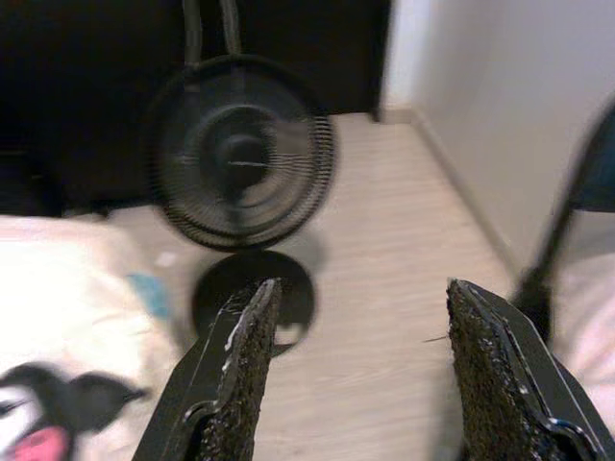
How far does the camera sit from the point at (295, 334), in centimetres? roughly 94.3 centimetres
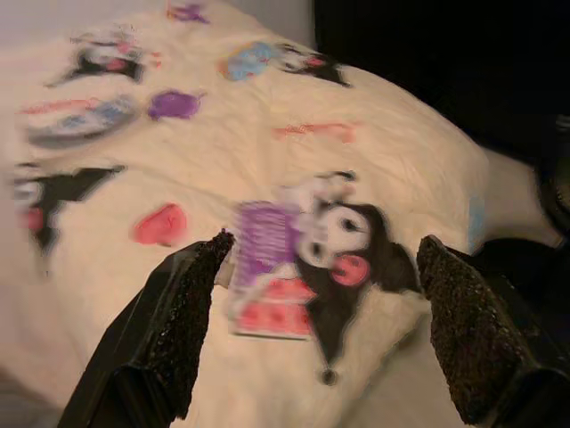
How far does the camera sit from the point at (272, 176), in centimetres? roughly 53.6 centimetres
